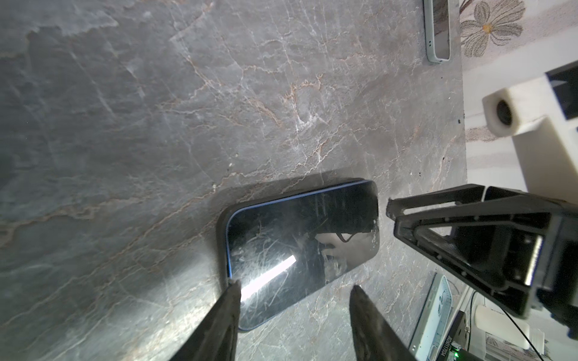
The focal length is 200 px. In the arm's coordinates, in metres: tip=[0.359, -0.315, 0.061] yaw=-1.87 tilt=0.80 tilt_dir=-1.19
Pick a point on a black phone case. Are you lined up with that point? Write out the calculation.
Black phone case: at (221, 238)
Where the gripper would land, going straight down: (254, 266)
Gap right in the picture ≈ -0.019 m
Gap up in the picture ≈ 0.019 m
Picture right, in the arm's axes = (cos(yaw), sin(yaw)) = (cos(-1.87), sin(-1.87)) = (-0.295, -0.956)
Picture up, in the arm's axes = (-sin(yaw), cos(yaw)) = (0.956, -0.295)
Move = gap right × picture right + gap up × picture up = -0.019 × (-0.295, -0.956) + 0.019 × (0.956, -0.295) = (0.024, 0.013) m
Target = tip + move = (0.359, -0.315) + (0.024, 0.013) = (0.383, -0.302) m
Distance to move = √(0.024² + 0.013²) = 0.027 m
Lined up (within 0.02 m)? 0.027 ≥ 0.02, so no
